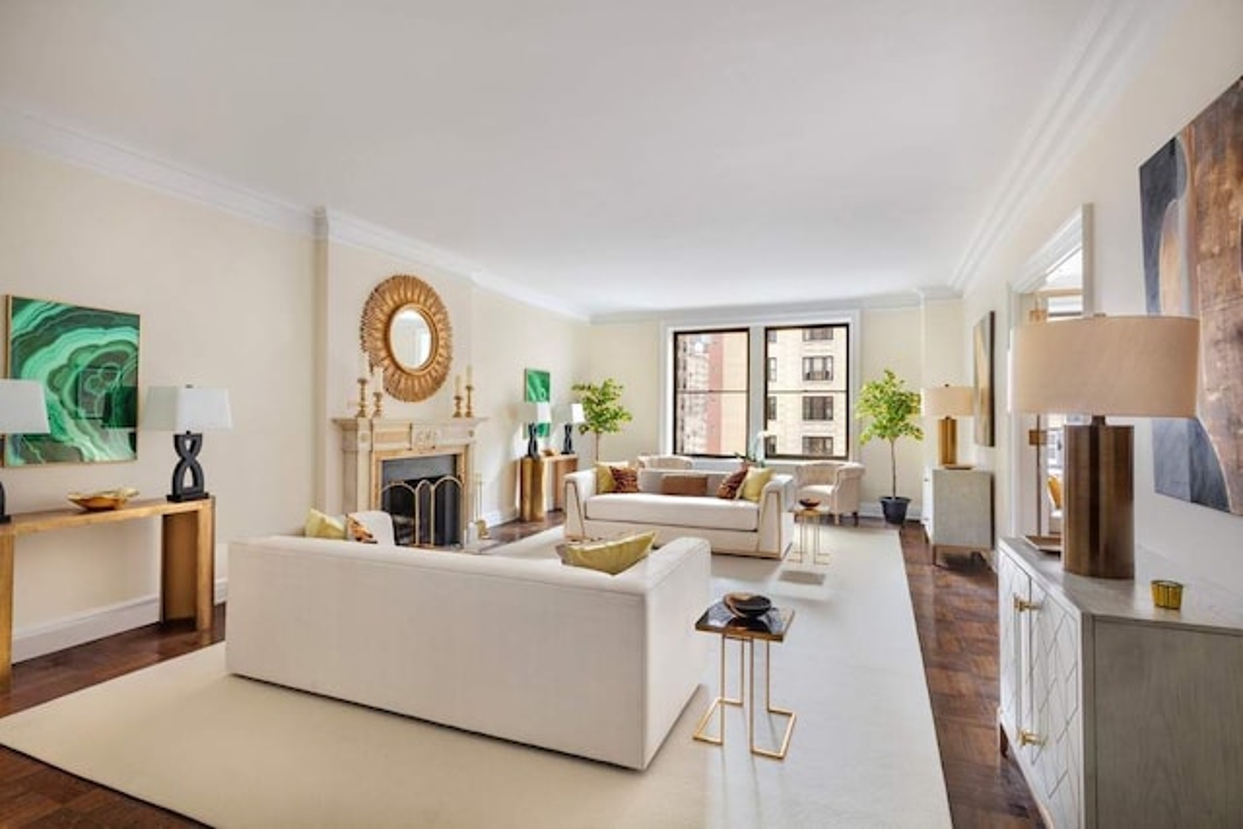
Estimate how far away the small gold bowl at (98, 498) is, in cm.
318.4
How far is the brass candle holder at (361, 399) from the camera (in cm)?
489.8
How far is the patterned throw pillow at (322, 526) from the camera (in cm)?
292.2
